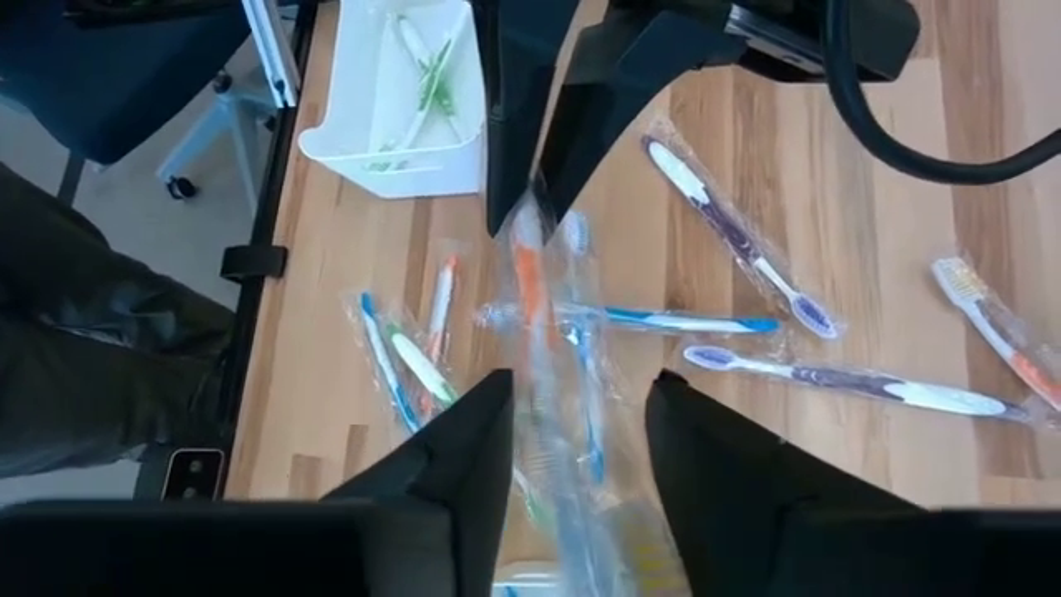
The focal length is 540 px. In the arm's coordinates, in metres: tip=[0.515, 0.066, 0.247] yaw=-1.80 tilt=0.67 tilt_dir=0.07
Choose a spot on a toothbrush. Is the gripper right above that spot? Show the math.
Toothbrush: at (808, 312)
Where the gripper would land: (634, 435)
Error right in the image ≈ 0.111 m
Error up in the image ≈ 0.074 m
Image right, in the arm's axes = (cos(yaw), sin(yaw)) = (cos(-1.80), sin(-1.80)) = (-0.227, -0.974)
Image up, in the arm's axes = (-sin(yaw), cos(yaw)) = (0.974, -0.227)
Move = error right · image right + error up · image up = 0.111 · (-0.227, -0.974) + 0.074 · (0.974, -0.227) = (0.047, -0.125) m
New position = tip + move = (0.515, 0.066) + (0.047, -0.125) = (0.562, -0.059) m
Distance to move = √(0.047² + (-0.125)²) = 0.134 m
Lined up (within 0.02 m)? 0.134 ≥ 0.02, so no
